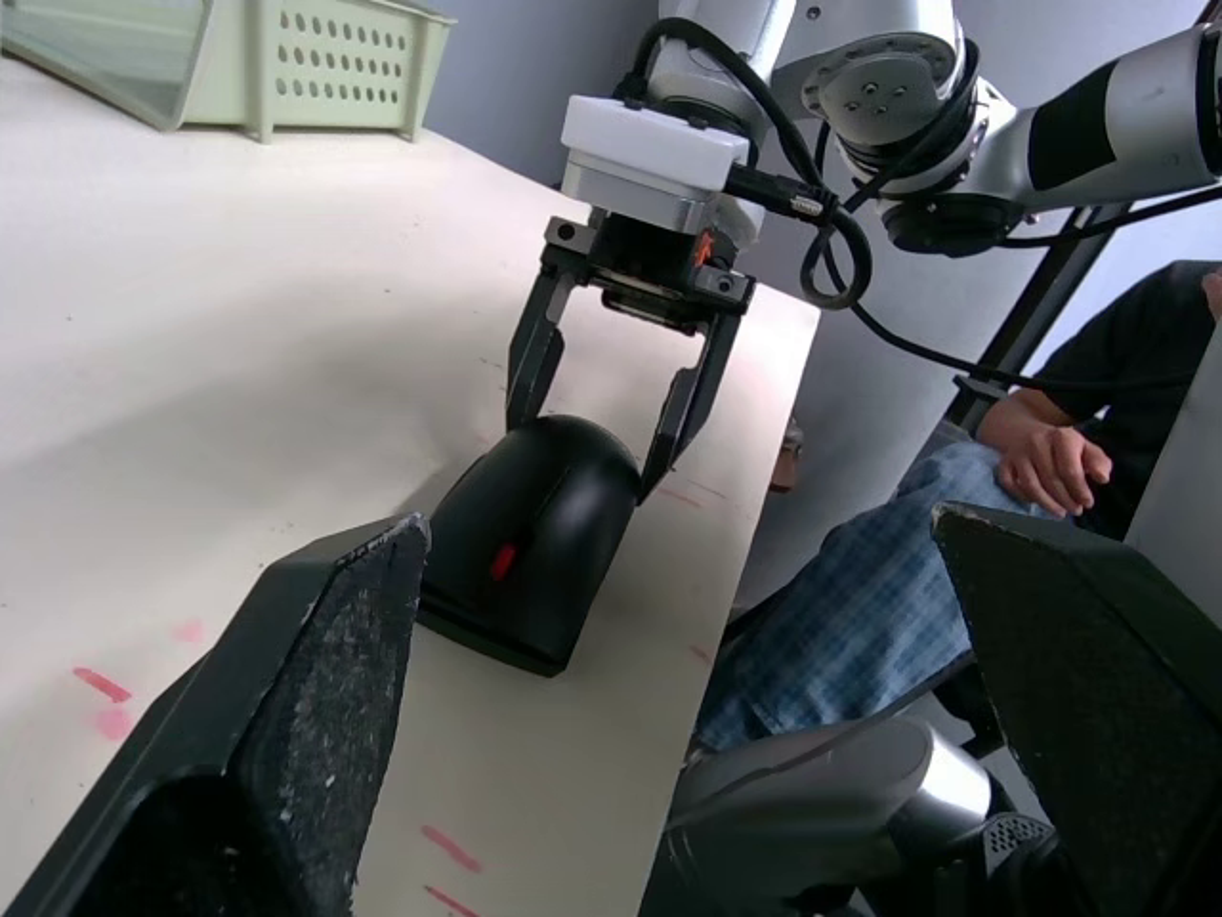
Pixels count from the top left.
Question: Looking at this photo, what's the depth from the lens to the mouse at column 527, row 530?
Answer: 23.6 centimeters.

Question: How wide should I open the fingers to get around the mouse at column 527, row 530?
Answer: 6.0 centimeters.

